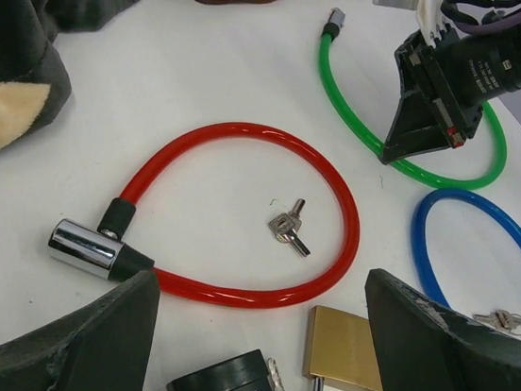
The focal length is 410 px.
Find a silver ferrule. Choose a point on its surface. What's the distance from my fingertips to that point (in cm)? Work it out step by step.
Where the fingertips would meet: pixel (263, 279), depth ~ 14.9 cm
Silver ferrule: pixel (83, 247), depth ~ 23.9 cm
Forward = object depth - fingertip depth = 23.9 - 14.9 = 9.0 cm
Right of the fingertips ~ -10.7 cm
Down from the fingertips ~ -0.7 cm
Total distance = sqrt(forward**2 + right**2 + down**2) = sqrt(9.0**2 + (-10.7)**2 + (-0.7)**2) = 14.0 cm
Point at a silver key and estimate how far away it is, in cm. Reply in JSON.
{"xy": [286, 226], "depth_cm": 33.0}
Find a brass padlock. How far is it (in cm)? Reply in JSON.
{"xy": [341, 365], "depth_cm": 27.1}
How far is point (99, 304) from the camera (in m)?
0.11
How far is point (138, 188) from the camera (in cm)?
28.6
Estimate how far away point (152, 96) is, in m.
0.35
